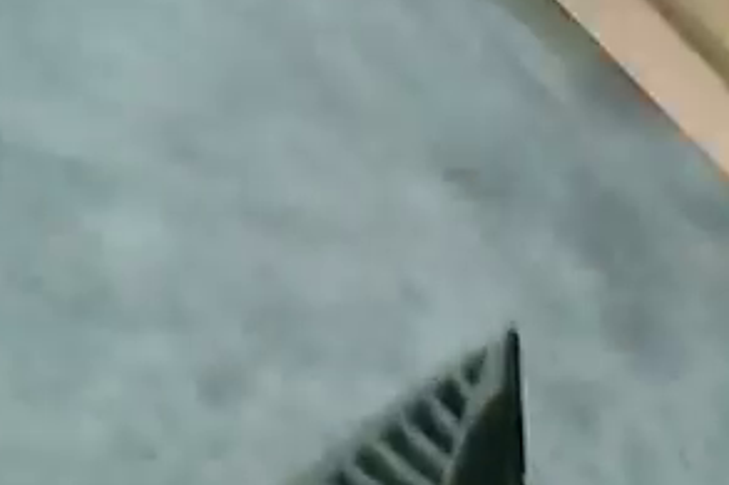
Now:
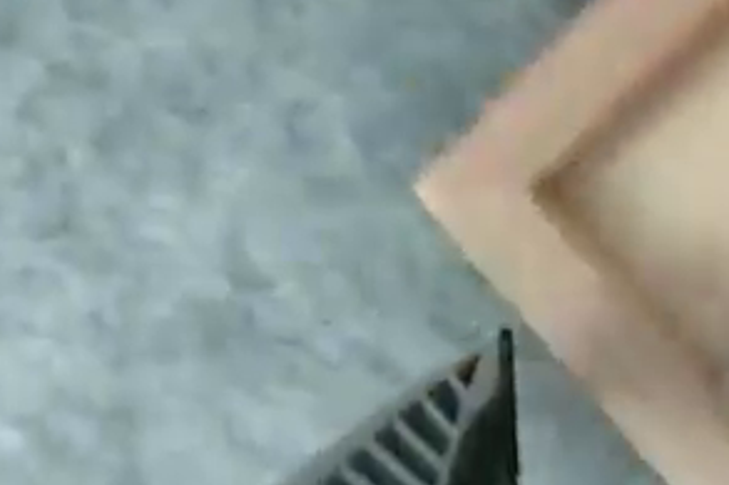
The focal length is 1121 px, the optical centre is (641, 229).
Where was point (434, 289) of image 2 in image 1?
out of view
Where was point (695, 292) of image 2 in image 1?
out of view
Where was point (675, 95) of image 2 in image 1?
out of view
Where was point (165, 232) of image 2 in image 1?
out of view
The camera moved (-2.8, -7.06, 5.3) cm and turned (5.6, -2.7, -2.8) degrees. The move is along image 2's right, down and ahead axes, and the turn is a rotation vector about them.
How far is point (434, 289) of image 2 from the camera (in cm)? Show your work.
Same point in image 1: out of view, so can't triangulate
Depth by eye: about 13.6 cm
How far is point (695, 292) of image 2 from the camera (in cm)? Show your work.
Same point in image 1: out of view, so can't triangulate
Depth by eye: about 12.7 cm
